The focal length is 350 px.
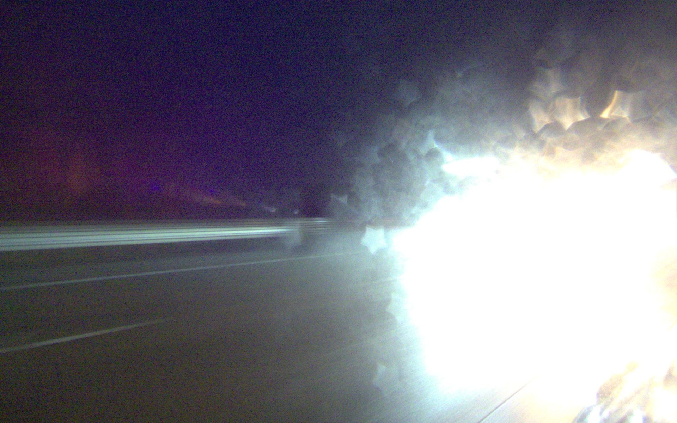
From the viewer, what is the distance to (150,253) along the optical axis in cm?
1207

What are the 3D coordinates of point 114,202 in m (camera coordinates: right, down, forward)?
(-6.58, -0.14, 10.51)

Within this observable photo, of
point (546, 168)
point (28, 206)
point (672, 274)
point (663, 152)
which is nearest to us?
point (672, 274)

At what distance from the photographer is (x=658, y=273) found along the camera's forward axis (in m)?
8.36

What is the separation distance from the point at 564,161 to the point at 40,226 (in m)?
21.8

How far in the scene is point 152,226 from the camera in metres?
11.2

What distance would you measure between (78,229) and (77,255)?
0.72 metres

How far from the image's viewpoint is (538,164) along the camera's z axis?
1552 centimetres

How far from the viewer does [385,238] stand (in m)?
18.3

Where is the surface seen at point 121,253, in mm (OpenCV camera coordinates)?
(-7288, 1507, 12011)

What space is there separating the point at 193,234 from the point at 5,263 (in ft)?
15.6

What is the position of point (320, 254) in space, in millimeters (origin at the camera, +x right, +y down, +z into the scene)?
(-444, 1487, 11589)

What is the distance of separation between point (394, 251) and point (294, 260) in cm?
403

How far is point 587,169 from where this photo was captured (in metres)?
20.8

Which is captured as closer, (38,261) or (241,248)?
(38,261)

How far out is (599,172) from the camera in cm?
2253

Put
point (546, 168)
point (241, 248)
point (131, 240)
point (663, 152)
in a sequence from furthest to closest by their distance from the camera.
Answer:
point (663, 152) → point (546, 168) → point (241, 248) → point (131, 240)

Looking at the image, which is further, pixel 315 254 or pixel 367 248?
pixel 367 248

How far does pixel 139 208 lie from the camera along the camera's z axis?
11.0 meters

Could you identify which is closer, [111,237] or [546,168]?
[111,237]

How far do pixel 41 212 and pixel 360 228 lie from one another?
39.9ft

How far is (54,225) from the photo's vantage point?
9692 mm

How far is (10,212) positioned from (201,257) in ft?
15.9
